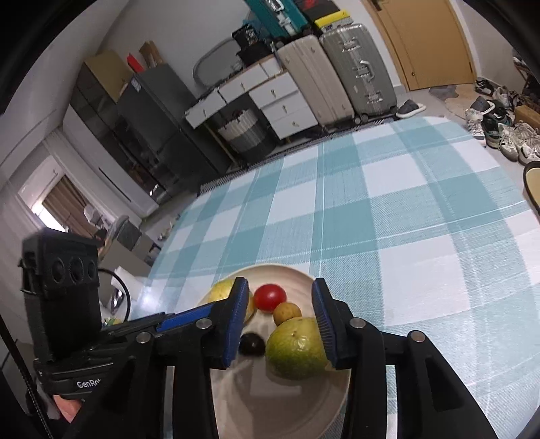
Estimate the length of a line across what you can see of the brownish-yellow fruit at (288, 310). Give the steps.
Actual span ~ 2.2 cm
Opposite edges: (273, 317), (298, 306)
Apparent span = sqrt((298 - 273)**2 + (317 - 306)**2) = 27 px
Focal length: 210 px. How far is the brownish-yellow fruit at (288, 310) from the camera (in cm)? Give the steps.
Depth = focal length * actual span / apparent span = 210 * 2.2 / 27 = 17.1 cm
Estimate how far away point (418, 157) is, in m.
0.225
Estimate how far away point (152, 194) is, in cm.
257.4
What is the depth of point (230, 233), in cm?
34.6
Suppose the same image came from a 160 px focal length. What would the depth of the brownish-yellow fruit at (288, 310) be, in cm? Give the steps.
Depth = focal length * actual span / apparent span = 160 * 2.2 / 27 = 13.0 cm
